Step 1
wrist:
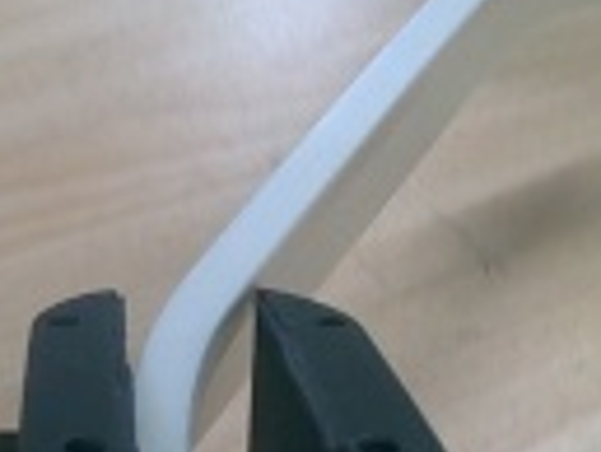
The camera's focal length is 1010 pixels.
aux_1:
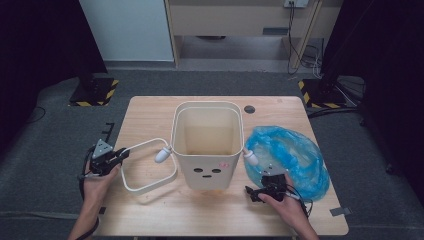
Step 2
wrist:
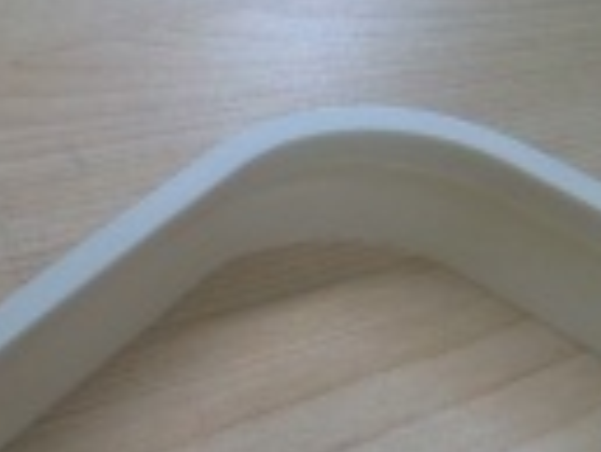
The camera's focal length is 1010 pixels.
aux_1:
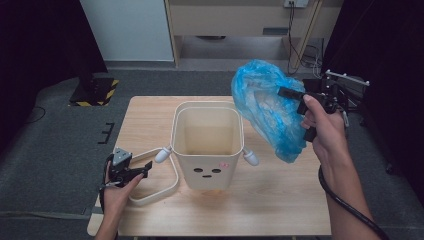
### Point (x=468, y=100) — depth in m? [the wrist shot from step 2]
0.242 m

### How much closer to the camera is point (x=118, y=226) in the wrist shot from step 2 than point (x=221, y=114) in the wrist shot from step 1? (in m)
0.078 m

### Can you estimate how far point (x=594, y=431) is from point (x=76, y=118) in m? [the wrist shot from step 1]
0.121 m

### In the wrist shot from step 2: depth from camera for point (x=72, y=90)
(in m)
0.222 m

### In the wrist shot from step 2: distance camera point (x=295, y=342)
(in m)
0.184 m

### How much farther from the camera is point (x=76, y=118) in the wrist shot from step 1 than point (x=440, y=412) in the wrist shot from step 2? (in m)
0.043 m

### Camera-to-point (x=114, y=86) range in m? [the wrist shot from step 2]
0.226 m

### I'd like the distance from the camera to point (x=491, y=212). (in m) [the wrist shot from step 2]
0.186 m

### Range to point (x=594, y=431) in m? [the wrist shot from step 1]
0.179 m

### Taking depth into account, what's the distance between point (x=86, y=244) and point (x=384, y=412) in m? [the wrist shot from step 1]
0.125 m

